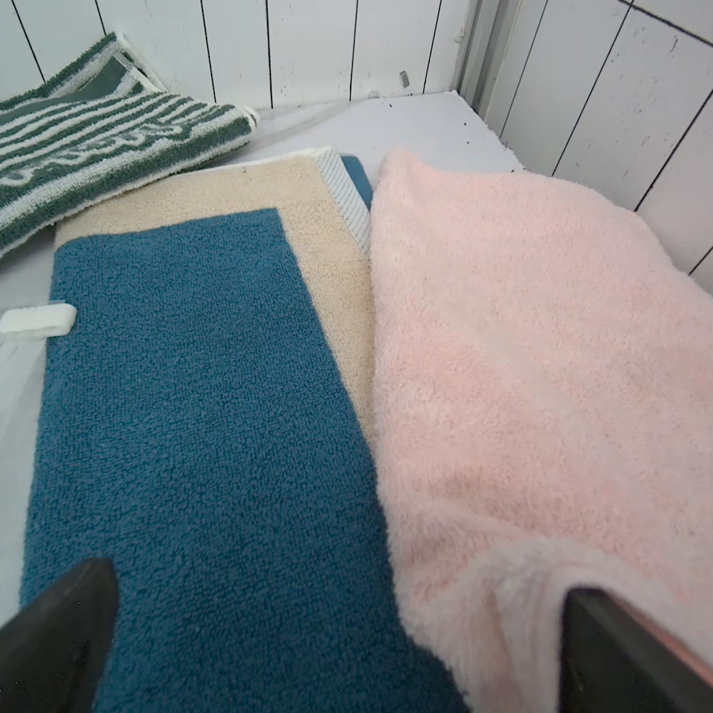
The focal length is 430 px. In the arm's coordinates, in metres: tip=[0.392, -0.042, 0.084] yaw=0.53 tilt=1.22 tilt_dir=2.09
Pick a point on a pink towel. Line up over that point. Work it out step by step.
Pink towel: at (522, 421)
Going straight down, the gripper lands at: (318, 639)
Gap right in the image ≈ 0.073 m
Gap up in the image ≈ 0.061 m
Image right, in the arm's axes = (cos(yaw), sin(yaw)) = (cos(0.53), sin(0.53)) = (0.863, 0.506)
Image up, in the arm's axes = (-sin(yaw), cos(yaw)) = (-0.506, 0.863)
Move = gap right · image right + gap up · image up = 0.073 · (0.863, 0.506) + 0.061 · (-0.506, 0.863) = (0.032, 0.090) m
Goal = tip + move = (0.392, -0.042) + (0.032, 0.090) = (0.424, 0.048) m
Length of the move = √(0.032² + 0.090²) = 0.096 m
Already lined up (within 0.02 m)? 0.096 ≥ 0.02, so no
